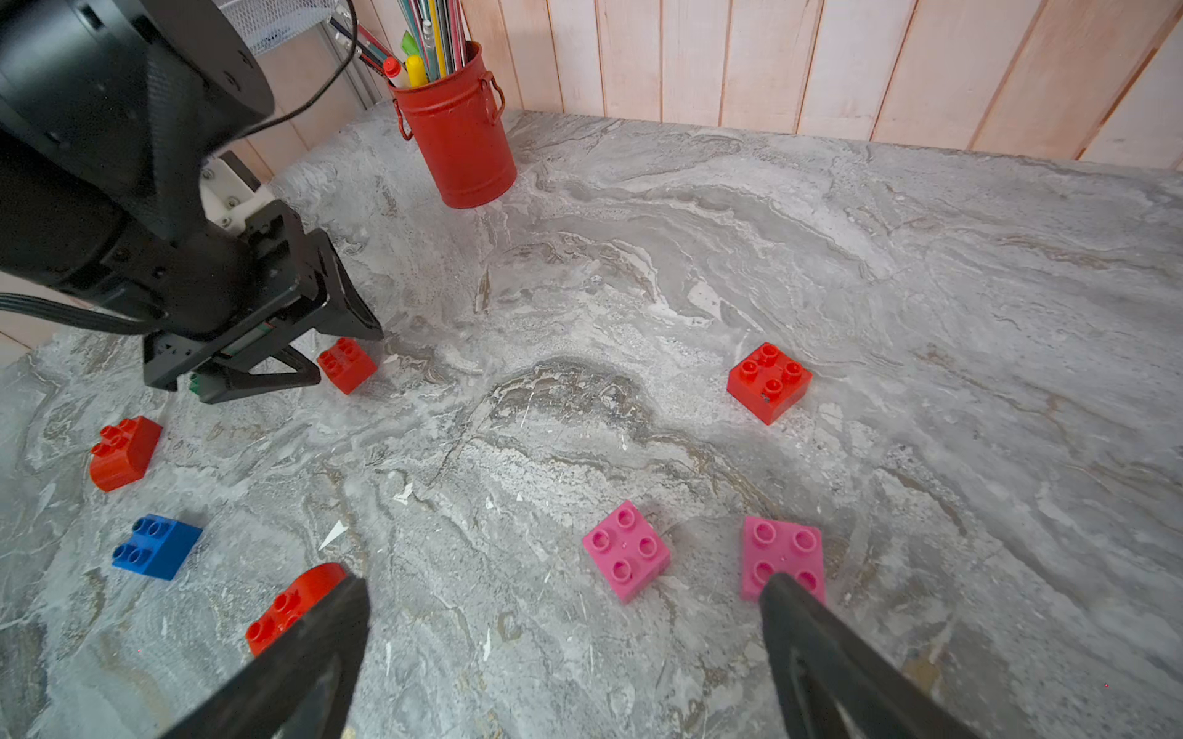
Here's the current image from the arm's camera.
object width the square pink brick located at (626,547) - 3 cm.
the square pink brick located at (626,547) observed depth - 21 cm.
